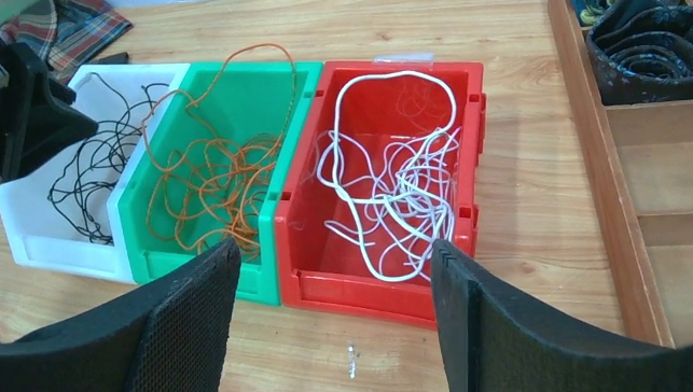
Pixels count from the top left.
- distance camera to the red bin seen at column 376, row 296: 29.3 centimeters
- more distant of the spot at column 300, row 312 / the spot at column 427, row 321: The spot at column 300, row 312
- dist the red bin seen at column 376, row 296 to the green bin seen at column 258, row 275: 8.2 centimeters
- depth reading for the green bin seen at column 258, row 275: 31.4 centimeters
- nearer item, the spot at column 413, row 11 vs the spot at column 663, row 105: The spot at column 663, row 105
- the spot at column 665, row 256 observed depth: 30.1 centimeters
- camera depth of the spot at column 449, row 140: 33.2 centimeters
